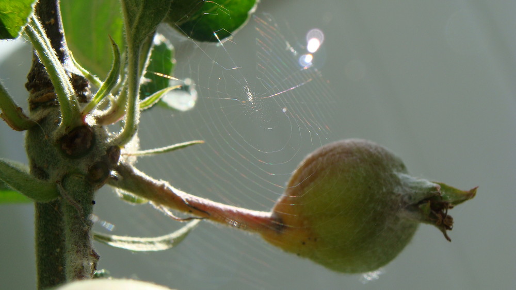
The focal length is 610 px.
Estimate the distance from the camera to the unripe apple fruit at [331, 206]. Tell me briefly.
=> Approximately 8.3 cm.
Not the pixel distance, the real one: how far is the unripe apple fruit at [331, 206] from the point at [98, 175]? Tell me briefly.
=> approx 3.2 cm
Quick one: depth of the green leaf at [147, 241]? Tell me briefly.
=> The camera is 8.3 cm from the green leaf at [147, 241].
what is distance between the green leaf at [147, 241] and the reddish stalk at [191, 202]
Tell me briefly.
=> Roughly 0.9 cm.
